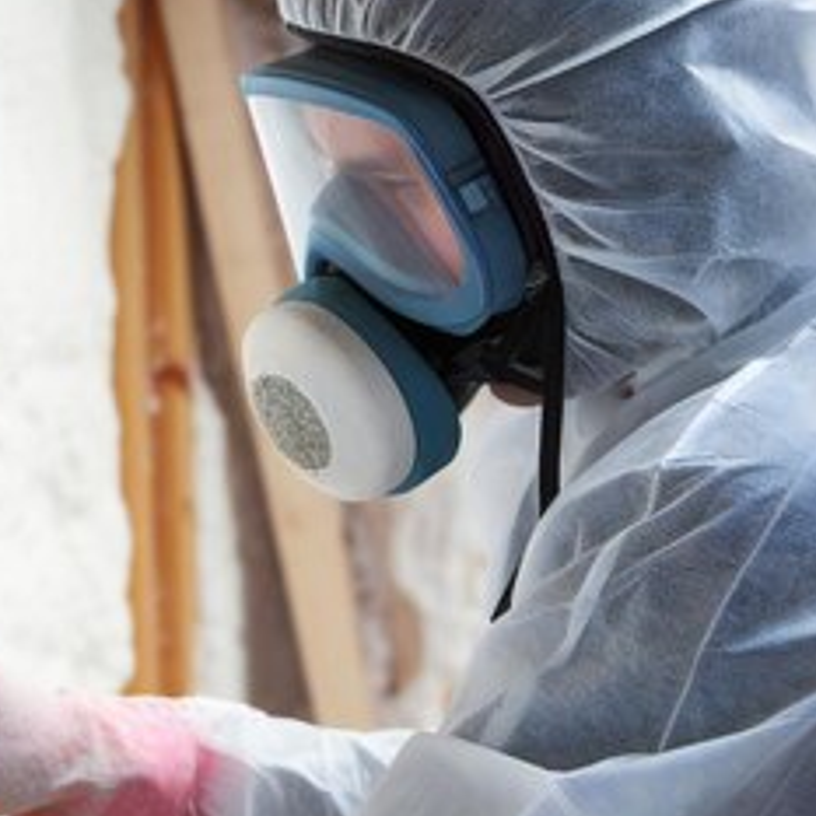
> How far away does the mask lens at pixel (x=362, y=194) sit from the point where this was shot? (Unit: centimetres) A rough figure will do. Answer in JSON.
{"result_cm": 158}
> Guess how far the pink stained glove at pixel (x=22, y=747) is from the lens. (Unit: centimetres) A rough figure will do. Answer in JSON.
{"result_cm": 168}
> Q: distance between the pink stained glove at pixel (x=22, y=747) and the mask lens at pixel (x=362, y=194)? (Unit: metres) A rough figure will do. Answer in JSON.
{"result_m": 0.35}
